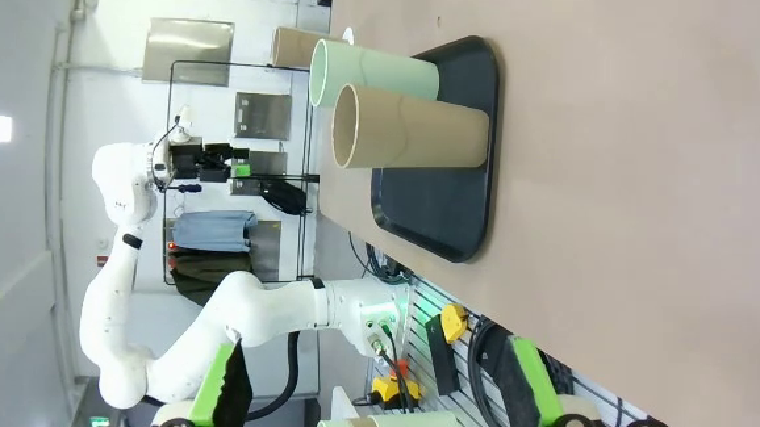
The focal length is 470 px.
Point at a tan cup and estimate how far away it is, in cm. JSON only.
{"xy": [384, 128], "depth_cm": 44.0}
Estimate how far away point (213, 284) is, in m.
3.815
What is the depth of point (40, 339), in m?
3.306
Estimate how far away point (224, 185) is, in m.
4.111
